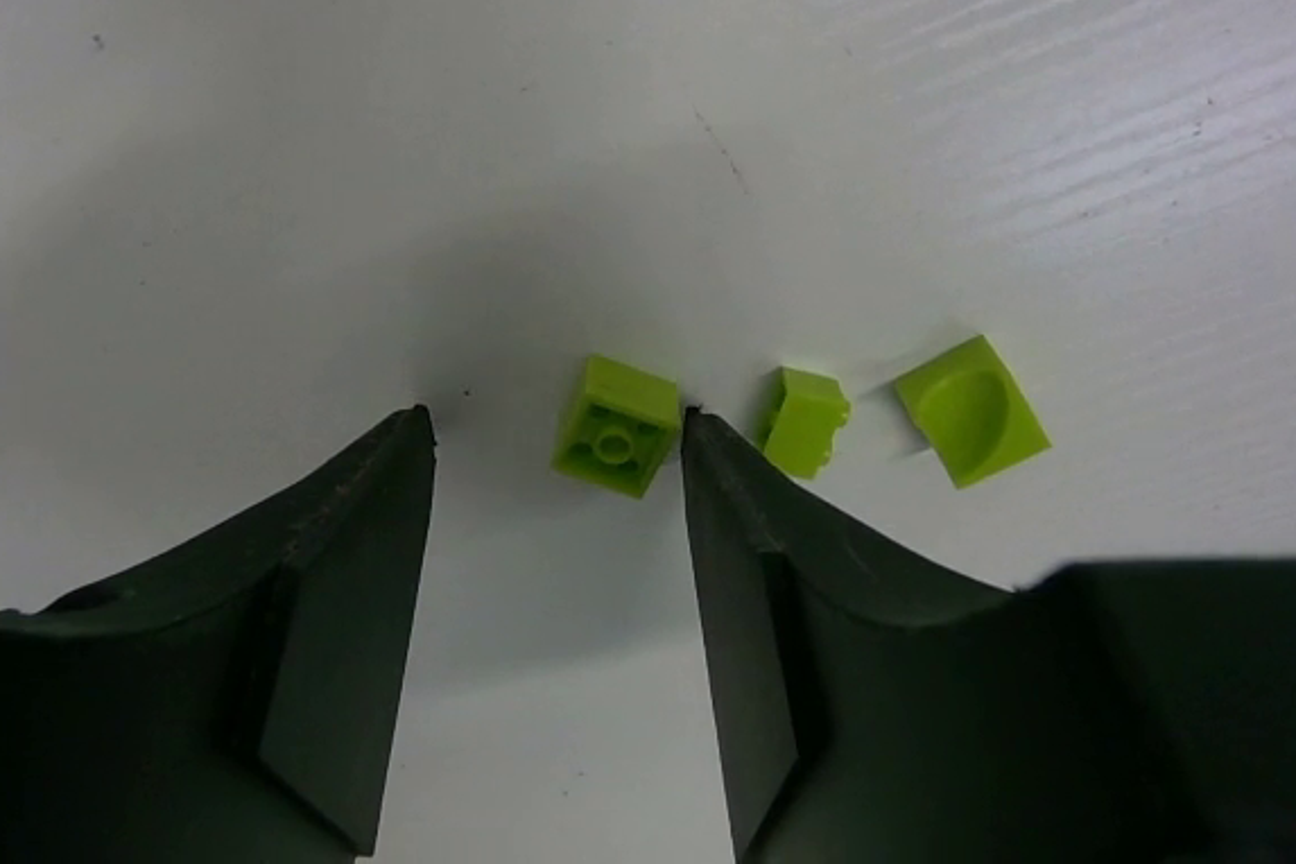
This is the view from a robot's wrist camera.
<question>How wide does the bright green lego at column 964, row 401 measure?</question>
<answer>15 millimeters.</answer>
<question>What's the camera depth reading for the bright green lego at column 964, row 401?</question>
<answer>141 millimeters.</answer>
